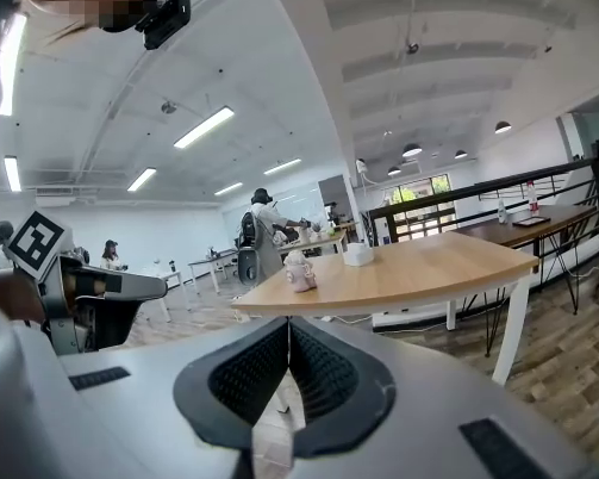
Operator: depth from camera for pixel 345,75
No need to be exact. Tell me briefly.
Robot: Estimated at 267 centimetres.
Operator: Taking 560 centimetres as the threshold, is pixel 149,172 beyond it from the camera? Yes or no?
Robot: No
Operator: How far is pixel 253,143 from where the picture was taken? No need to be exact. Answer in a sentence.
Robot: The depth is 469 centimetres.
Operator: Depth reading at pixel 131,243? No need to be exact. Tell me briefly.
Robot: 394 centimetres, roughly.
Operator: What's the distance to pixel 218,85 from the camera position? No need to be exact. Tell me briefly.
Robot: Looks like 232 centimetres.
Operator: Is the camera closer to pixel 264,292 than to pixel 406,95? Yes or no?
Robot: Yes
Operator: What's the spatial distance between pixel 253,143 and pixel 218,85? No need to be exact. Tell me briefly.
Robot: Around 237 centimetres, point to point.
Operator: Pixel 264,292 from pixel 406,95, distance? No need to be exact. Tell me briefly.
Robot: approx 527 centimetres
